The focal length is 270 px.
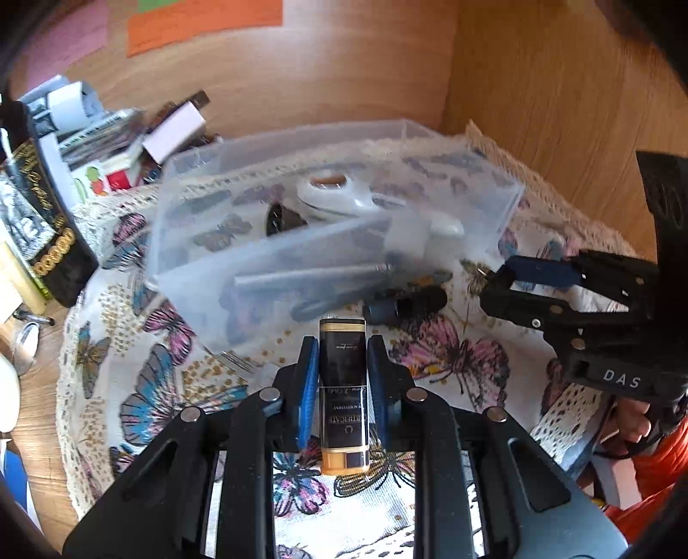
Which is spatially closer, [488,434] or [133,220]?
[488,434]

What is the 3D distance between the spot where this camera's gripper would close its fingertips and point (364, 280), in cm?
4.8

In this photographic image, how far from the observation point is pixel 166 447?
49mm

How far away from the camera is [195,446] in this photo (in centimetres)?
5.1

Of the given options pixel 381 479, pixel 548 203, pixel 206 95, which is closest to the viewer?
pixel 381 479

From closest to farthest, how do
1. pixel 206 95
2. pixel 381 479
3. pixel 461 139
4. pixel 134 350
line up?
pixel 381 479 → pixel 134 350 → pixel 206 95 → pixel 461 139

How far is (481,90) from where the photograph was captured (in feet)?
1.049

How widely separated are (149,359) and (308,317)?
11.3cm

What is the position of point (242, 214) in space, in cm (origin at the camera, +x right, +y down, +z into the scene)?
(-9.8, -6.1, 23.7)

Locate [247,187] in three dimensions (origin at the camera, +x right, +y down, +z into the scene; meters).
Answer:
(-0.110, -0.102, 0.273)

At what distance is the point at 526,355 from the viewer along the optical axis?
0.149m

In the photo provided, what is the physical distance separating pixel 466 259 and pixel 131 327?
276 millimetres

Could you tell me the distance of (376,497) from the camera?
0.310 feet

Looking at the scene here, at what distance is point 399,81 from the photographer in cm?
34.6

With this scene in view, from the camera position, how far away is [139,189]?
7.83 inches

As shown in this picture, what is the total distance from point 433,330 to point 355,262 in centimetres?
7.1

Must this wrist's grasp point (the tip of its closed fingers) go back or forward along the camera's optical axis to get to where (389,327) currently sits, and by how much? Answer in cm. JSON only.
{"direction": "forward", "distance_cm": 3.5}

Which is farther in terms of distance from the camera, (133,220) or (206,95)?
(206,95)

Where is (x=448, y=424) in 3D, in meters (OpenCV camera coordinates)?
(0.029, 0.041, 0.061)

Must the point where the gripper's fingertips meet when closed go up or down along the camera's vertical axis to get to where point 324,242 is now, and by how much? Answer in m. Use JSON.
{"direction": "up", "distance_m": 0.051}

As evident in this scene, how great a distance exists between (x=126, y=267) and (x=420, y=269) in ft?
0.810

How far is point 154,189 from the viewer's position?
0.688 ft

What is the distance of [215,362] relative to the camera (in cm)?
13.8

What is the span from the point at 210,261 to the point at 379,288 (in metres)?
0.114

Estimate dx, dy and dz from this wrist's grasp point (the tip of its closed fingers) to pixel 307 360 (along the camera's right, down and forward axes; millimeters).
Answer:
(-14, -2, -31)

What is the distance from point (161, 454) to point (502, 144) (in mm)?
502

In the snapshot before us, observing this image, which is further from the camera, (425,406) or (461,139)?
(461,139)
